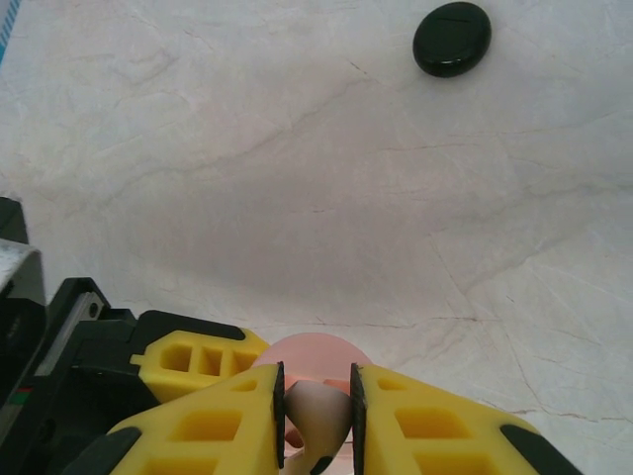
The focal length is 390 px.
Of the case lid and the round black puck, is the case lid the one that isn't nearer the camera?
=> No
If the round black puck were pushed a little toward the left edge of the frame, would it get farther from the centre?
=> No
Dragging a cursor across the photo from the left edge to the right edge, which would it pass first, the case lid or the round black puck?
=> The case lid
Would `dist(the round black puck) > dist(the case lid)` evaluate to true, with dist measured from the camera?
=> Yes
